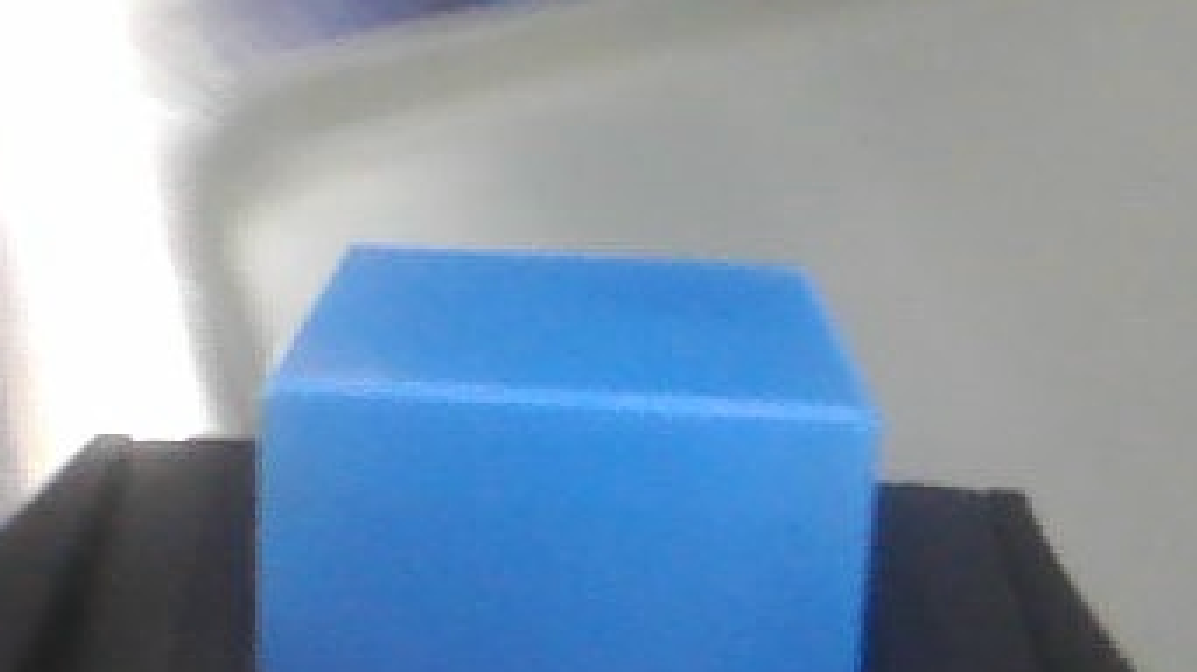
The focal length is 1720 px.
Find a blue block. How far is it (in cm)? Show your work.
Position in the image: (565, 488)
Opposite edges: (260, 584), (861, 617)
Span in pixels = √((861 - 260)² + (617 - 584)²) = 602 px
Actual span ≈ 3.2 cm
Distance = focal length · actual span / span in pixels = 1720 · 3.2 / 602 = 9.1 cm
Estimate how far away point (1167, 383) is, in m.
0.31
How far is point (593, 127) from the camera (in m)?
0.34
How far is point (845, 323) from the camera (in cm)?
31.8
